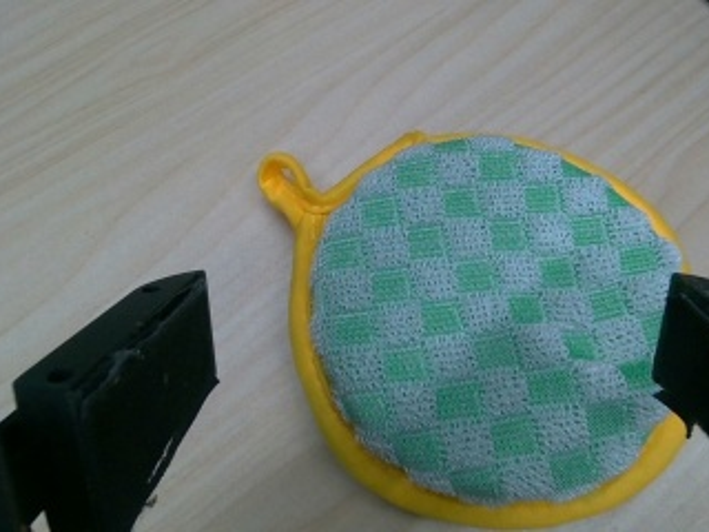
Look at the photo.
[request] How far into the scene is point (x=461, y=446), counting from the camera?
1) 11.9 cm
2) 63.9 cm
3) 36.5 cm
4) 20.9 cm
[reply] 1
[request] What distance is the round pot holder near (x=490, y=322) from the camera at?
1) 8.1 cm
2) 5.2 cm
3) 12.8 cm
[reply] 3
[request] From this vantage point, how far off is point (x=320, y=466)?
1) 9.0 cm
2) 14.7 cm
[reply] 2
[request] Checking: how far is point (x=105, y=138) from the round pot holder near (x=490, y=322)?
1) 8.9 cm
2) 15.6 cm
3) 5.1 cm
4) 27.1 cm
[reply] 2
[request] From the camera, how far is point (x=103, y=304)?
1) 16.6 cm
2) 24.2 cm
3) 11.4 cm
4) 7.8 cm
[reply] 1
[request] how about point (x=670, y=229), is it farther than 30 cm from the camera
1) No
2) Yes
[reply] 1
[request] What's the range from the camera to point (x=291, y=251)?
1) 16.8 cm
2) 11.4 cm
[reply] 1
